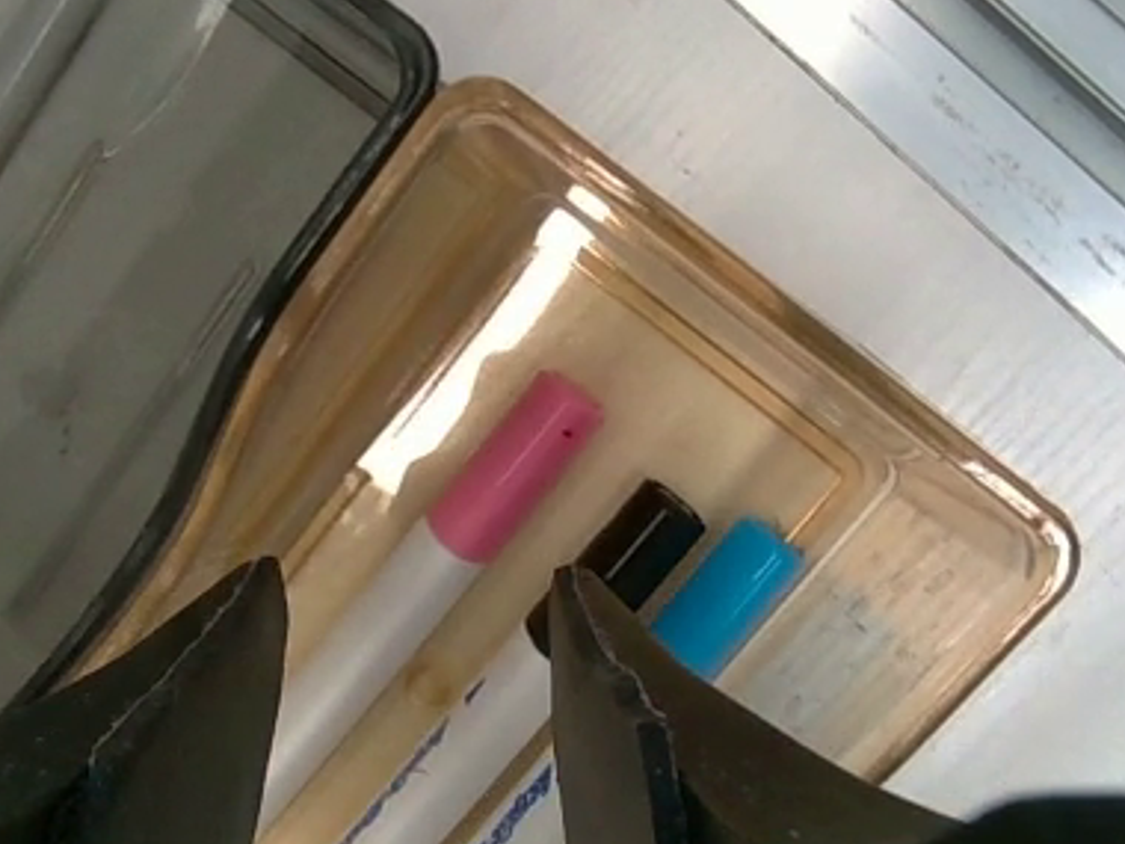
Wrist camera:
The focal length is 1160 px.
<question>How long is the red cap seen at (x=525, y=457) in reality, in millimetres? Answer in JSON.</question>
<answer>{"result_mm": 31}</answer>
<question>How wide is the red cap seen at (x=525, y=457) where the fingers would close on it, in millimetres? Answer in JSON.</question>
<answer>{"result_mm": 12}</answer>
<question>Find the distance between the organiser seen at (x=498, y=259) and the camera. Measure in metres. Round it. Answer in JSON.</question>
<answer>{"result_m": 0.18}</answer>
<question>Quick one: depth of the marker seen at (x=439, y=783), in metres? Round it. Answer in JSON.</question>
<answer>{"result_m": 0.18}</answer>
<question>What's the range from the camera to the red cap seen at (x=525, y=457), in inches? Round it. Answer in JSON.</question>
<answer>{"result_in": 7}</answer>
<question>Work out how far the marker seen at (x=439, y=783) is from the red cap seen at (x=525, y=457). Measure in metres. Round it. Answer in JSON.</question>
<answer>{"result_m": 0.05}</answer>
